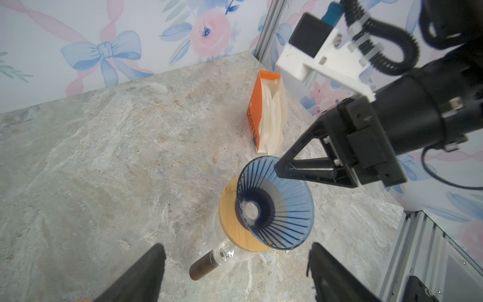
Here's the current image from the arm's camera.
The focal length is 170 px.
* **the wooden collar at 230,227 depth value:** 8.5 inches
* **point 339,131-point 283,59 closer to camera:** Point 339,131
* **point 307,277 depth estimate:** 12.8 inches
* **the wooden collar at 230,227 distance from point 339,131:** 6.3 inches
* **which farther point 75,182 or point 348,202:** Point 348,202
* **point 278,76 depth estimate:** 15.4 inches
